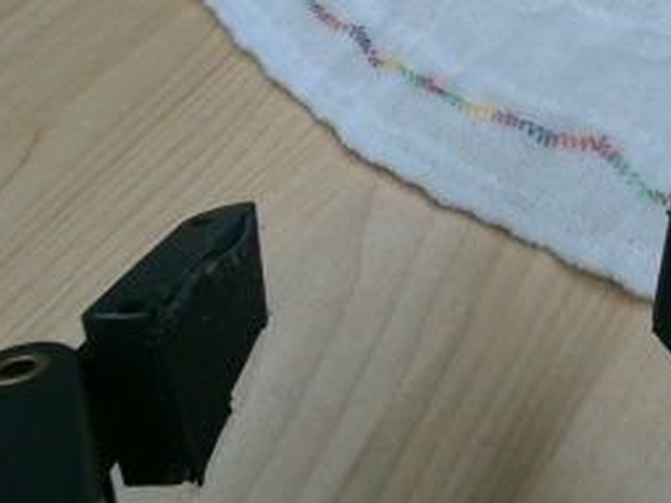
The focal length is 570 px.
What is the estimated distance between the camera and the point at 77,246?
0.175 meters

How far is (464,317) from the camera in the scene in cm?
14.3

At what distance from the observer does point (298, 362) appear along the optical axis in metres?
0.146

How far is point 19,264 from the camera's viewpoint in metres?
0.175

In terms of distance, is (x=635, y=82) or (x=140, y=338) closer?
(x=140, y=338)

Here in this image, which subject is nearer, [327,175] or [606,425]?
[606,425]

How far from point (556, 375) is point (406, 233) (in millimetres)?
55

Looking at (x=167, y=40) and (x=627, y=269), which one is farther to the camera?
(x=167, y=40)

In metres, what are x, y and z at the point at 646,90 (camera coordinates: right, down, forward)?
(0.096, -0.050, 0.164)

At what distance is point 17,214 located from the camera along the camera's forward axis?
18.4cm

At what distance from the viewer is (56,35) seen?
0.723ft

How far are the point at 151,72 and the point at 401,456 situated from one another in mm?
151

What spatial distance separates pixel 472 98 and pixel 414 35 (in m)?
0.034

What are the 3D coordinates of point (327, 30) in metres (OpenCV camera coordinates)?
(-0.002, -0.076, 0.200)

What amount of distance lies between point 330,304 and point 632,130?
0.103 metres

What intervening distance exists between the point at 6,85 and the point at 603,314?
0.206m

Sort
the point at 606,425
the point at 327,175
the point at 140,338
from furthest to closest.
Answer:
1. the point at 327,175
2. the point at 606,425
3. the point at 140,338

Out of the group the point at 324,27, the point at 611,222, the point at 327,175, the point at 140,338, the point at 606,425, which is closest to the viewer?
the point at 140,338

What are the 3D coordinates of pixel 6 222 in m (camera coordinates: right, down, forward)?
(-0.095, -0.008, 0.183)

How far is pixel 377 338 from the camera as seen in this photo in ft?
0.476

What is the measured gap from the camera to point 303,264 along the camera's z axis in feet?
0.521

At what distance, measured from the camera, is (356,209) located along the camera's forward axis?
164 millimetres

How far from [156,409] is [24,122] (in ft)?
0.530
